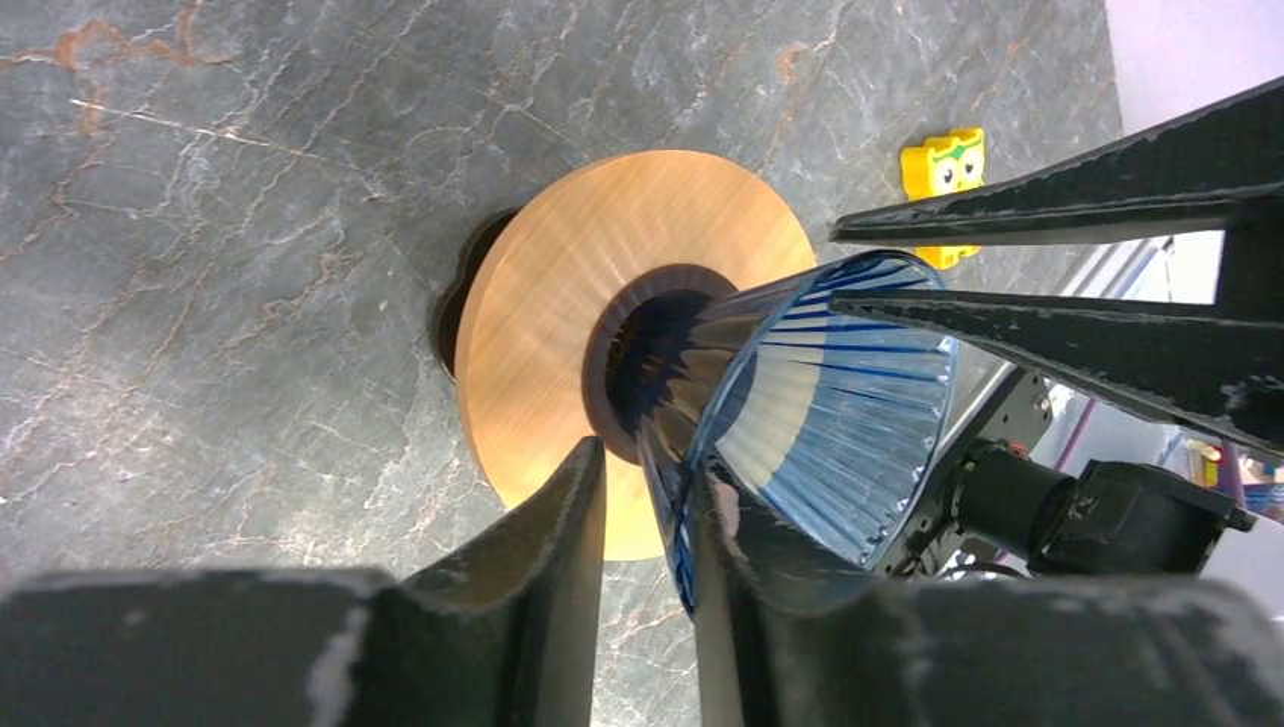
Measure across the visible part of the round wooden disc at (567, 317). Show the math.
Physical size ≈ 10.1 cm
Edges: (460, 405), (748, 171)
Size in the image = √((748 − 460)² + (405 − 171)²) = 371 px
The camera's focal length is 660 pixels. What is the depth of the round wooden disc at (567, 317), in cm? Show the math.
Depth = focal length × physical size / size in the image = 660 × 10.1 / 371 = 18.0 cm
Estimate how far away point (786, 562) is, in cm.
7.9
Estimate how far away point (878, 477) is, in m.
0.173
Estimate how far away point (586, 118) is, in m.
0.257
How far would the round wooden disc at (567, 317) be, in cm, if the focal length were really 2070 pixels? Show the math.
Depth = focal length × physical size / size in the image = 2070 × 10.1 / 371 = 56.4 cm
